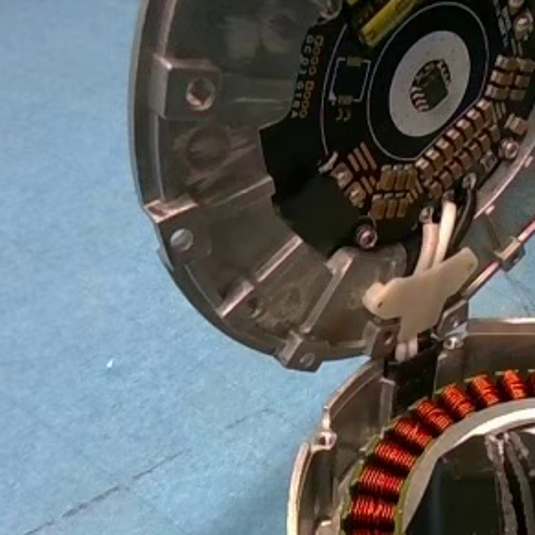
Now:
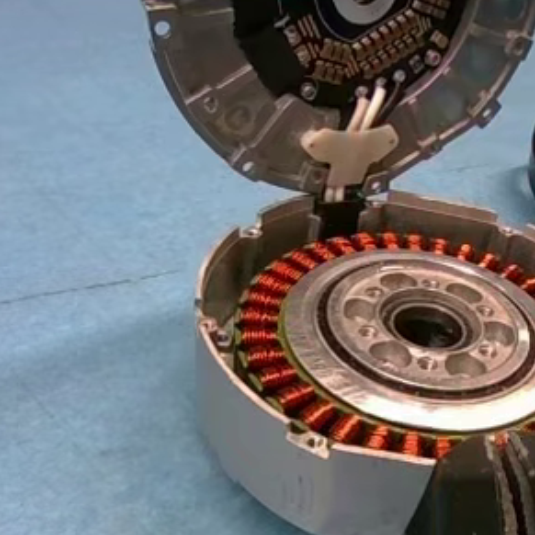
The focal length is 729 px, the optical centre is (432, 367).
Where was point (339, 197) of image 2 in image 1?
[413, 350]
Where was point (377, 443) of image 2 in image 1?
out of view
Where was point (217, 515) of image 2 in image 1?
out of view
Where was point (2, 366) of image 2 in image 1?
out of view
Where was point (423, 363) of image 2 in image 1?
out of view
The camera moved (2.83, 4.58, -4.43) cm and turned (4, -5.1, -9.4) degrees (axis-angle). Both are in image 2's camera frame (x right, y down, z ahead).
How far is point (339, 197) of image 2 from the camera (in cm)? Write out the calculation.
Match in image 1: (413, 350)
Lens distortion: small
With the camera's turn undone = (413, 350) rotated by (-4, 5.1, 9.4) degrees = (477, 403)
Parallax in y = 403 - 197 = 206 px
Pixels from centre = 403 - 367 = 36 px
Depth = (focal length * move down - pixels from centre * move ahead) / parallax = (729 * 4.58 - 36 * (-4.43)) / 206 = (3338.82 - (-159.48)) / 206 = 3498.3 / 206 = 17.0 cm
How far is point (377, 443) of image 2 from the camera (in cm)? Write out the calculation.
Match in image 1: out of view, so can't triangulate
Depth by eye ≈ 12.6 cm
